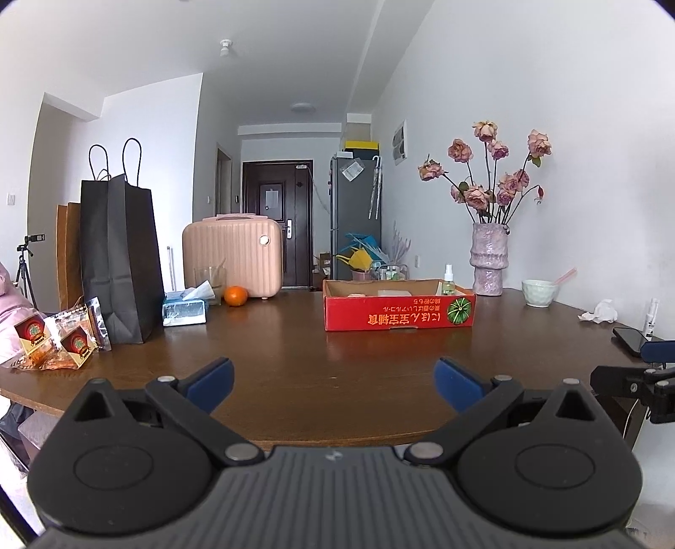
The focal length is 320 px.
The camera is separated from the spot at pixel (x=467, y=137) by 1.40 metres.
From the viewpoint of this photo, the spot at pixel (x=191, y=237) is 0.84 metres away.
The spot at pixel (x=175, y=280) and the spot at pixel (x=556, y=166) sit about 3.14 metres from each other.
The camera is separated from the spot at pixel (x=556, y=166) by 0.79 metres.
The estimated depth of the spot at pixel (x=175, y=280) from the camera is 2.87 metres.
